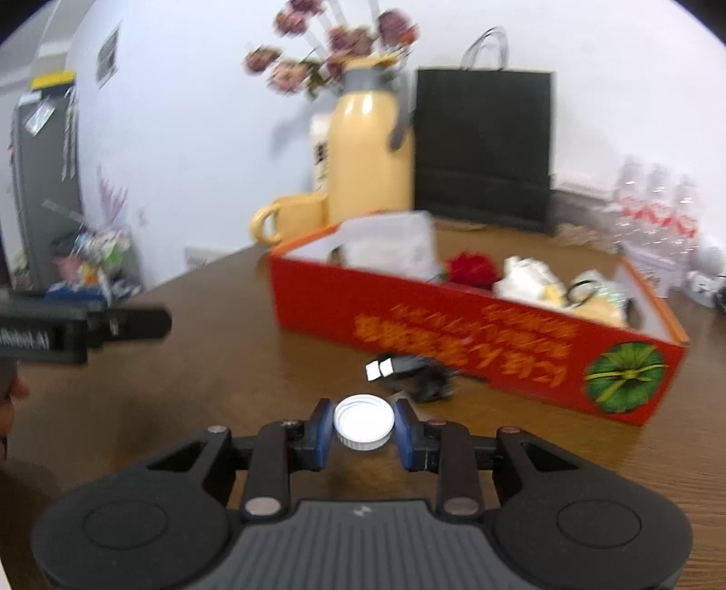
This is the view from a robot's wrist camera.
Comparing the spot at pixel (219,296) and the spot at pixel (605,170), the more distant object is the spot at pixel (605,170).
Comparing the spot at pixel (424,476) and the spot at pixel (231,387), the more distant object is the spot at pixel (231,387).
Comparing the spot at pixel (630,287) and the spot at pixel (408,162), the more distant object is the spot at pixel (408,162).
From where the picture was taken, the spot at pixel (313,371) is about 9.8 inches away.
